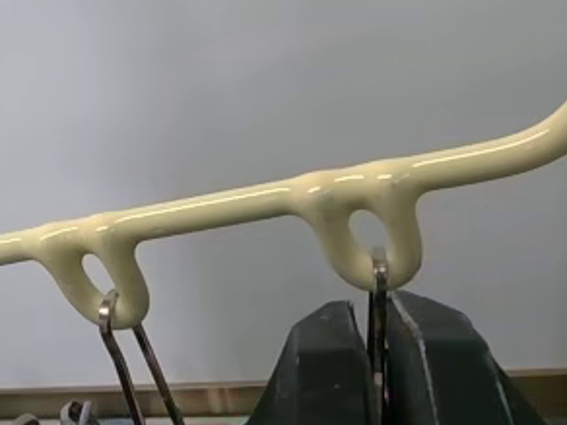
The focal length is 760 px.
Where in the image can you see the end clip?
[377, 286]

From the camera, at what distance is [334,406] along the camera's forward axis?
0.232ft

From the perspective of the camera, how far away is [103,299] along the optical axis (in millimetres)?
143

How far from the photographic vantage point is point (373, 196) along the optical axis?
113 mm

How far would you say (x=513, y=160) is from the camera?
11.1 cm

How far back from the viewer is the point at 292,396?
73 mm

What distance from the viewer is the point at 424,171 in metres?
0.113
